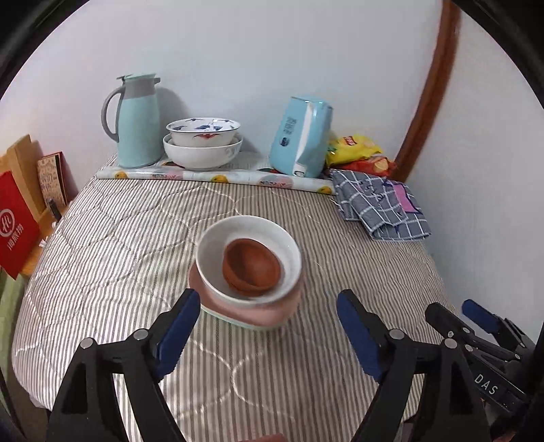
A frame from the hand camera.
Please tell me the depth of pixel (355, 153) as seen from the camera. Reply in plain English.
51.4 cm or so.

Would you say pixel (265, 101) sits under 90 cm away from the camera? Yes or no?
Yes

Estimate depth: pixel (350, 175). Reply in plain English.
Maybe 46.0 cm.

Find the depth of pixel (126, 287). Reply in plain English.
I'd estimate 24.4 cm.

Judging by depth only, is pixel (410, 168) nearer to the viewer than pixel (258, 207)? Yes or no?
No

